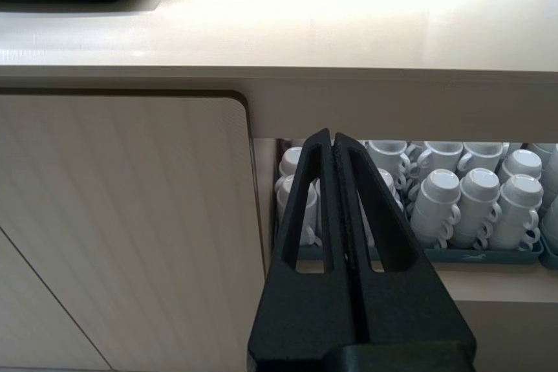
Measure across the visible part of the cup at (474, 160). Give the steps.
Physical size ≈ 7.8 cm
Opposite edges: (459, 160), (499, 160)
Apparent size = 499 - 459 = 40 px
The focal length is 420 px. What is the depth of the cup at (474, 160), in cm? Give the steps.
Depth = focal length × physical size / apparent size = 420 × 7.8 / 40 = 81.9 cm
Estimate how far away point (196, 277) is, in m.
0.735
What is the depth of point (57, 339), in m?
0.953
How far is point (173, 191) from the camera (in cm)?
58.2
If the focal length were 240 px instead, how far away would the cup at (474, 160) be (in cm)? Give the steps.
Depth = focal length × physical size / apparent size = 240 × 7.8 / 40 = 46.8 cm
